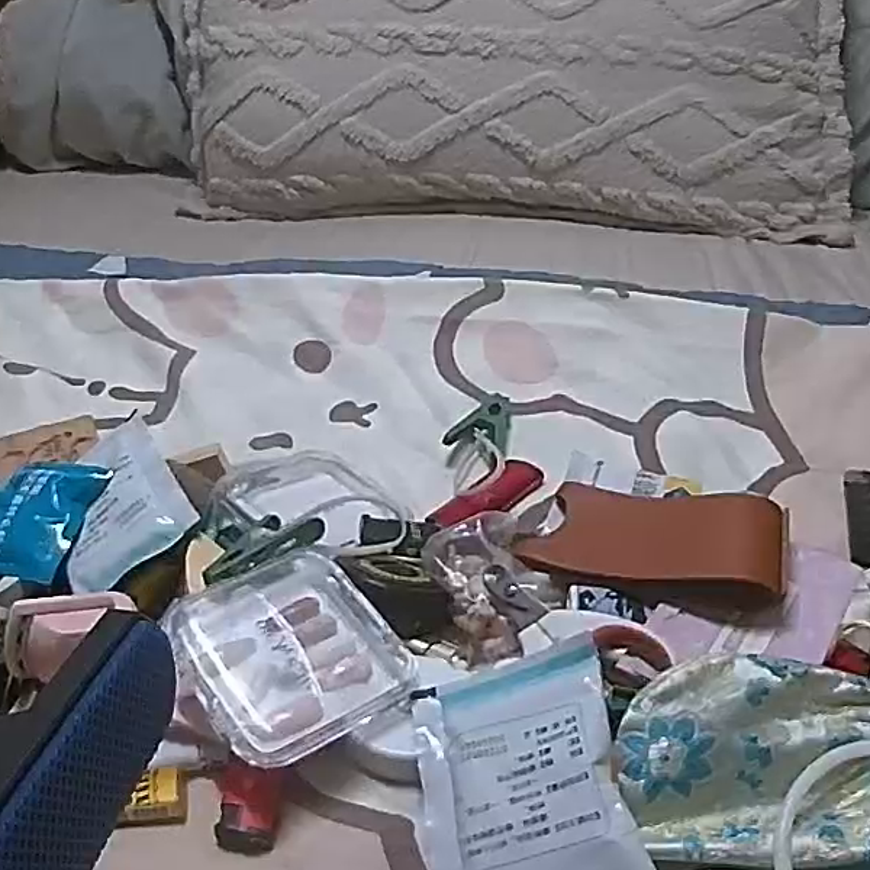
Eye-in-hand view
The brown leather pouch at (680,553) sits 0.33 m from the camera.
The distance between the lens and the blue pouch at (28,527) is 0.34 m.
A ruler laid along the brown leather pouch at (680,553) would read about 0.10 m.
The estimated distance from the brown leather pouch at (680,553) to the blue pouch at (28,527) is 0.28 m.
